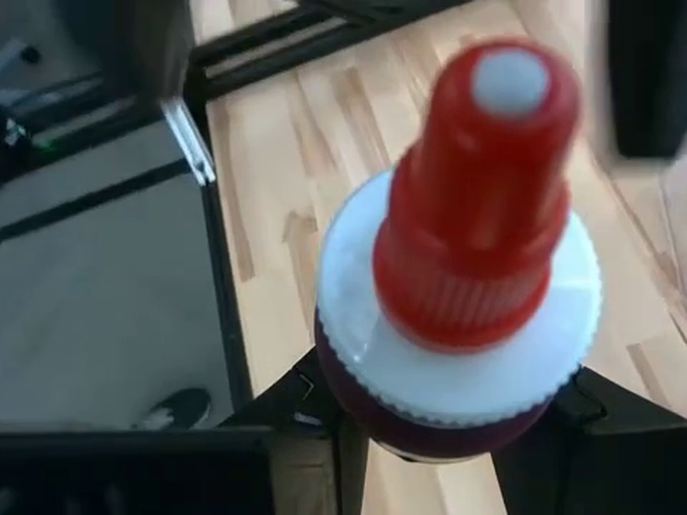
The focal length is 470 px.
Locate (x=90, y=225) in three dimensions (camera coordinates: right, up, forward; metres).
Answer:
(-0.876, 0.113, 1.709)

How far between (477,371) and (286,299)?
405mm

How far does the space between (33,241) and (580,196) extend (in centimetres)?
188.7

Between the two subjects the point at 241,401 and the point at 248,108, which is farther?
the point at 248,108

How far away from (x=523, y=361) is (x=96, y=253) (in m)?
1.81

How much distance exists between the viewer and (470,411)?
0.191ft

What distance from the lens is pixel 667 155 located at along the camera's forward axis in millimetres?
50

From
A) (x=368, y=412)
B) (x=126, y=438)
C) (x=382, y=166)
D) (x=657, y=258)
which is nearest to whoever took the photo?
(x=126, y=438)

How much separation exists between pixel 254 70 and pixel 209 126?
0.275ft

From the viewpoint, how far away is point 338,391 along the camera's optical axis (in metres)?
0.07

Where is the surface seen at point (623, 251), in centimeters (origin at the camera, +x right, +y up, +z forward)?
(24.3, 0.6, 38.3)

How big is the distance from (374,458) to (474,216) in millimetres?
381

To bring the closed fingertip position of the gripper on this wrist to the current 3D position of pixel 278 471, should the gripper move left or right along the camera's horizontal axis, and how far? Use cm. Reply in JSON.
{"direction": "left", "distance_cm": 2.6}

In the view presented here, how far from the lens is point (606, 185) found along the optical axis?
1.332ft

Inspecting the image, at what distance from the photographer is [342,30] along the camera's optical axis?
0.54 m

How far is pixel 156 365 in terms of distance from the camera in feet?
4.74

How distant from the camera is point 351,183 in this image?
1.578 feet

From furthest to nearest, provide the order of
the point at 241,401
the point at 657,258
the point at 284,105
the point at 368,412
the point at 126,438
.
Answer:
the point at 284,105 → the point at 241,401 → the point at 657,258 → the point at 368,412 → the point at 126,438

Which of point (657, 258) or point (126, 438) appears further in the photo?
point (657, 258)

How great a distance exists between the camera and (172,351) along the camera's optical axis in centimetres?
144.5

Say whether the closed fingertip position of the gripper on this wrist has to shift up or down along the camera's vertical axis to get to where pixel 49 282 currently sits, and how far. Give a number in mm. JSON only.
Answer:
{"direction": "down", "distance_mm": 68}

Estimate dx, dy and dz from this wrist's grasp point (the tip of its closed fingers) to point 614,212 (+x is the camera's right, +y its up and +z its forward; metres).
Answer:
(0.223, 0.058, 0.288)

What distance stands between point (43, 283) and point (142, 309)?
1.389 feet

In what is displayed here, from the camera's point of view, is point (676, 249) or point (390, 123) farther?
point (390, 123)

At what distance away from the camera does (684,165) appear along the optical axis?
391mm

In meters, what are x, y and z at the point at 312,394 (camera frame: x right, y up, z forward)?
(-0.004, -0.020, 0.068)

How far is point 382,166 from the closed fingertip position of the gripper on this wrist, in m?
0.39
